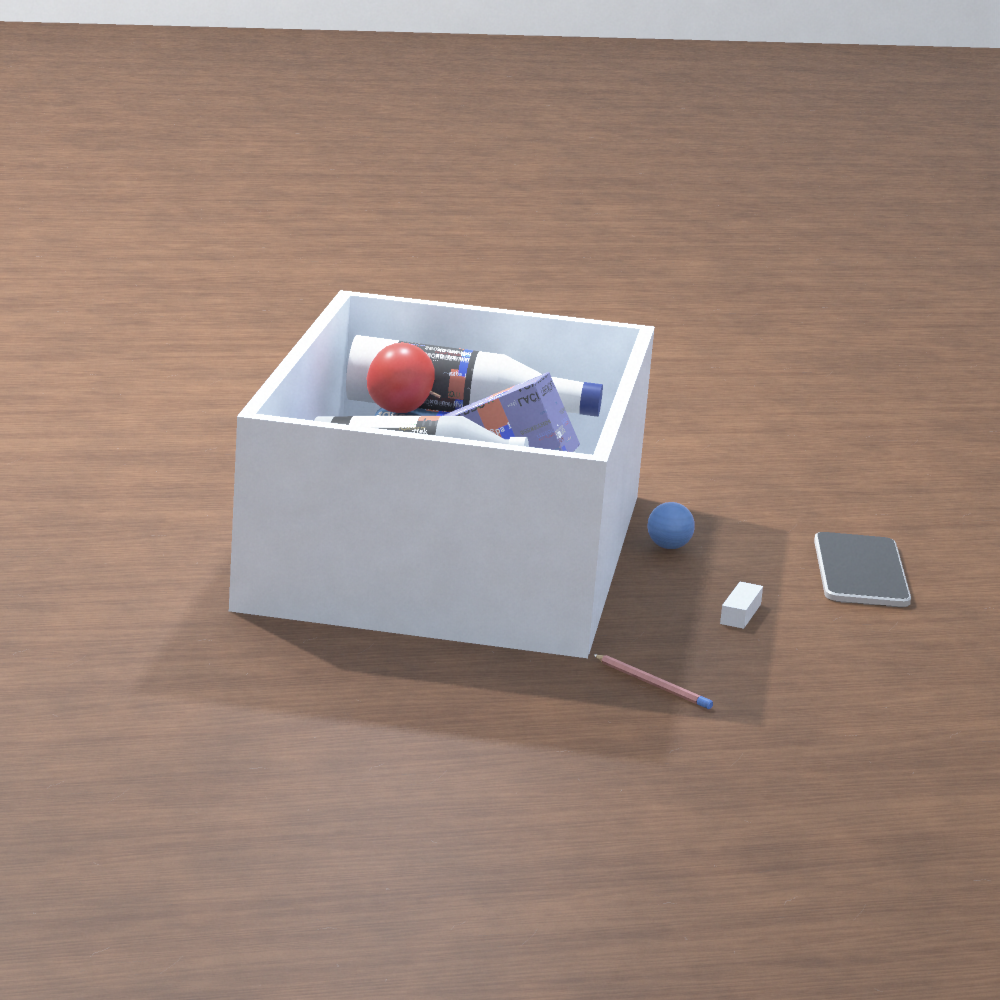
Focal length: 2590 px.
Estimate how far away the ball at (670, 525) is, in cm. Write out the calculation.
Physical size ~ 4.2 cm
Edge pixels: (654, 509), (687, 542)
Size in the image = sqrt((687 - 654)**2 + (542 - 509)**2) = 47 px
Distance from the camera = focal length * physical size / size in the image = 2590 * 4.2 / 47 = 231.4 cm
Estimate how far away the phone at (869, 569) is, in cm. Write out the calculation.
Physical size ~ 7.7 cm
Edge pixels: (819, 565), (904, 573)
Size in the image = sqrt((904 - 819)**2 + (573 - 565)**2) = 85 px
Distance from the camera = focal length * physical size / size in the image = 2590 * 7.7 / 85 = 234.6 cm
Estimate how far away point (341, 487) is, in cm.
208.6
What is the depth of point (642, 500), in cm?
246.8
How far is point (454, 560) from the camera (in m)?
2.092
